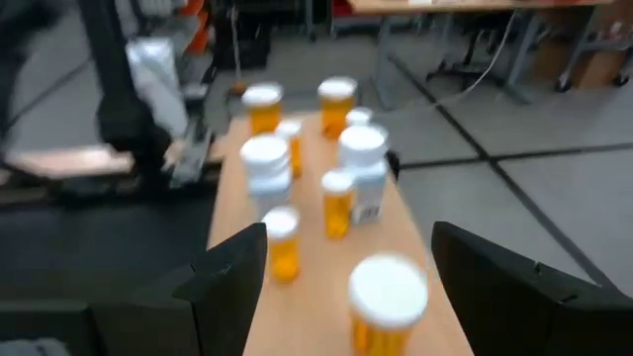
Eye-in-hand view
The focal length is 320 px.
**L/R offset to the white cap at (388, 280) from the tips (cm)? Format: JSON Positive means left.**
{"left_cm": -3.1}

**L/R offset to the bottle at (264, 153) from the tips (cm)? Format: JSON Use signs: + is left.**
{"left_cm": 5.5}

**Tell me the along-axis distance from the gripper's tips to the white cap at (388, 280). In cm, please. Format: JSON**
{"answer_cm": 5.9}

**In the wrist camera image, does the gripper need to move up or down to point straight at the white cap at (388, 280)? Format: JSON**
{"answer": "down"}

**How far does the bottle at (264, 153) lie from the point of view of this shot (cm)? Format: JSON**
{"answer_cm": 26.2}

